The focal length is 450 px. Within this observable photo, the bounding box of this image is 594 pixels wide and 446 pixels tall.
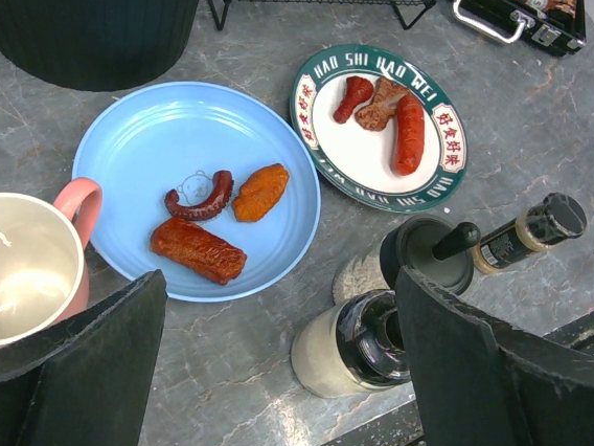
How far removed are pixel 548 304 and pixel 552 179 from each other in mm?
164

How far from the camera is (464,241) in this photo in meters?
0.277

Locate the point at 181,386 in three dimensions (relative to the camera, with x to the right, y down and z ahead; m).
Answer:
(-0.084, 0.119, 0.326)

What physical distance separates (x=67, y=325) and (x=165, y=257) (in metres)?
0.254

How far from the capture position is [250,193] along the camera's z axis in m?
0.382

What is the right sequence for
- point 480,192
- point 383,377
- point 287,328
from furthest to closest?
point 480,192 → point 287,328 → point 383,377

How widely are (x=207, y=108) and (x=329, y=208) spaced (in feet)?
0.477

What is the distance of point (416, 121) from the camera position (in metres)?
0.463

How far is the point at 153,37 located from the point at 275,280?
0.223 meters

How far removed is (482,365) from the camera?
8.5 cm

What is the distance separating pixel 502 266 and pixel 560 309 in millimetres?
94

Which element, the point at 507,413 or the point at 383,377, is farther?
the point at 383,377

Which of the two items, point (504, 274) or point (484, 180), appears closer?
point (504, 274)

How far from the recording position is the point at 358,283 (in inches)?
14.22

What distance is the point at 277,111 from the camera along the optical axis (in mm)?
453

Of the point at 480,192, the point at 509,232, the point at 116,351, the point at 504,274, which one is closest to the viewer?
the point at 116,351

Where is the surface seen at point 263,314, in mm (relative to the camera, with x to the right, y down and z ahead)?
(-28, 74, 367)

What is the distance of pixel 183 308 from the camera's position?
0.348 meters

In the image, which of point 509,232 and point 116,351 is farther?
point 509,232

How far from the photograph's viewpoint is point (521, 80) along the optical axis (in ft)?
1.996

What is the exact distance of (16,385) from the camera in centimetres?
6.5

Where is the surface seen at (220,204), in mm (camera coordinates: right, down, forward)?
(-63, -15, 371)
